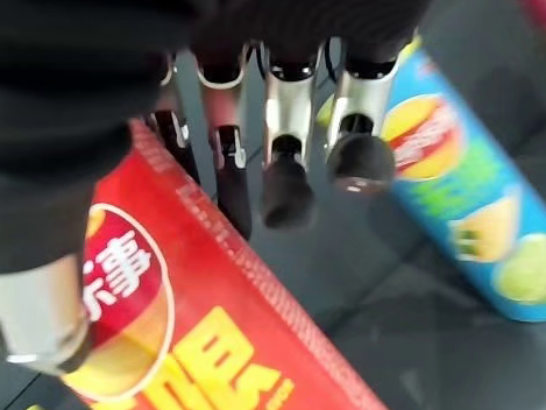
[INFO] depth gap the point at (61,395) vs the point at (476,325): 115 millimetres
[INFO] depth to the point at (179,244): 100 millimetres
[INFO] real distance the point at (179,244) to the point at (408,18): 74 millimetres
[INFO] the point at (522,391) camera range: 224 millimetres
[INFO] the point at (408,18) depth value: 76 millimetres
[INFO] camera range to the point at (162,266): 97 millimetres
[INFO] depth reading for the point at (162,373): 95 millimetres
